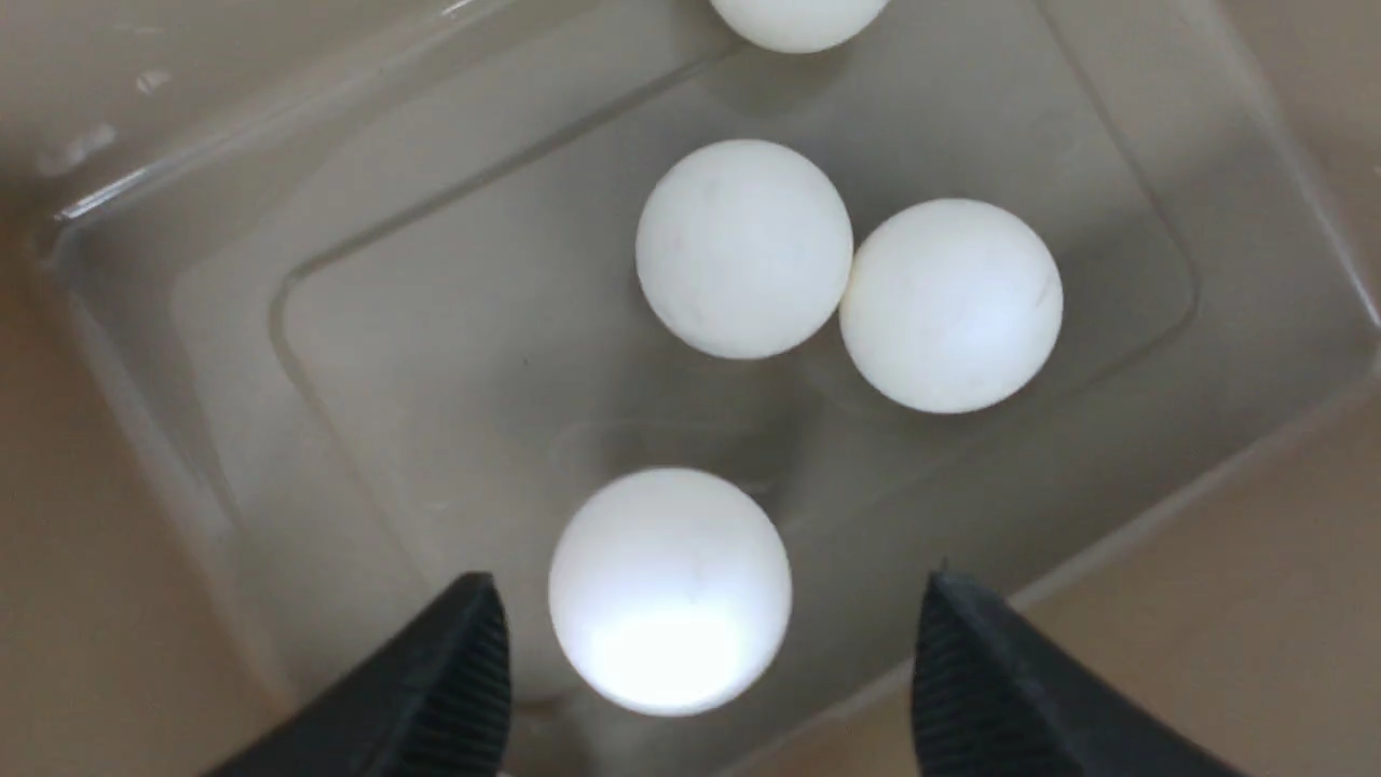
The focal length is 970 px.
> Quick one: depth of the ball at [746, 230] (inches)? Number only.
6.8
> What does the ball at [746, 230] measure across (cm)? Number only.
3.9
